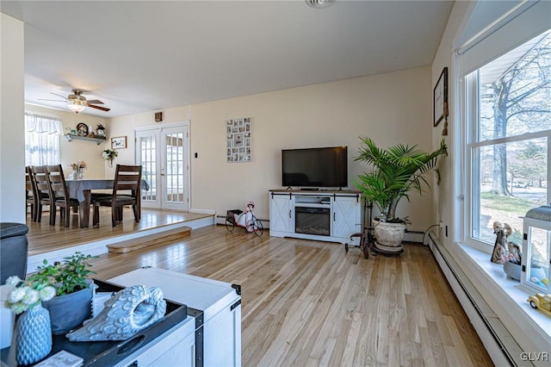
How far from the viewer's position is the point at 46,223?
4.18 metres

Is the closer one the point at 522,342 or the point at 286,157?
the point at 522,342

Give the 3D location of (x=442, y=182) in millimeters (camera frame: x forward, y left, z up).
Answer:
(2795, -1868, 14)

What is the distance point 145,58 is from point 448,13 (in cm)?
341

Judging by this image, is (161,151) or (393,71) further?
(161,151)

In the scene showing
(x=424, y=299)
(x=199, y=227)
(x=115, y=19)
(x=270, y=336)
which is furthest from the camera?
(x=199, y=227)

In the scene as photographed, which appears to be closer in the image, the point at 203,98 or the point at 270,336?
the point at 270,336

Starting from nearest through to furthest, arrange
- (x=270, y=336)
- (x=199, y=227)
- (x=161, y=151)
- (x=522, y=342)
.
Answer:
(x=522, y=342) → (x=270, y=336) → (x=199, y=227) → (x=161, y=151)

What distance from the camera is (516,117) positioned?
1594mm

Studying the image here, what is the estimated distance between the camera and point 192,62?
3.38 m

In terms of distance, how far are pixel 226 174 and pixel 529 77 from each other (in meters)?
4.39

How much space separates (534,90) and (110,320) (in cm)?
230

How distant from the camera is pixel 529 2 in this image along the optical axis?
57.2 inches

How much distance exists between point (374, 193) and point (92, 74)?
14.3 ft

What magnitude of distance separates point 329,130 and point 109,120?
590 centimetres

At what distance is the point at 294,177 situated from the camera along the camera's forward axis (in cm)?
416

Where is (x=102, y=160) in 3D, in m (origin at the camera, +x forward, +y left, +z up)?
(6.66, 4.64, 0.61)

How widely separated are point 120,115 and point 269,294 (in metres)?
6.32

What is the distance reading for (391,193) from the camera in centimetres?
294

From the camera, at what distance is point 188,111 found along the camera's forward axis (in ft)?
17.9

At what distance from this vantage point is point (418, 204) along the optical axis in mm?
3541

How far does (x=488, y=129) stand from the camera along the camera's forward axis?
1.90m

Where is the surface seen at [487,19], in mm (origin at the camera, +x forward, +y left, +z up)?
(1744, -1485, 1148)
